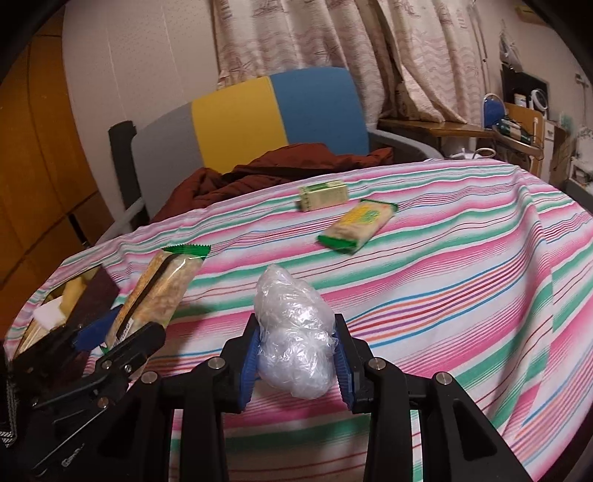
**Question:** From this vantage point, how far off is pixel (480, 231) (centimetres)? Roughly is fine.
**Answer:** 22 cm.

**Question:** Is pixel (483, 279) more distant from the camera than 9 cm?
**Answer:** Yes.

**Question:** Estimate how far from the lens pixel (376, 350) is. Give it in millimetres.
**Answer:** 144 mm.

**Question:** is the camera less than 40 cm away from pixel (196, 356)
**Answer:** Yes.

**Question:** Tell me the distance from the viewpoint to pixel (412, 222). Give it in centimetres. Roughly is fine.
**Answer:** 26 cm.

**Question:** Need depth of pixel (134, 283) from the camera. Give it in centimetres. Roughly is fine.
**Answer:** 27 cm.

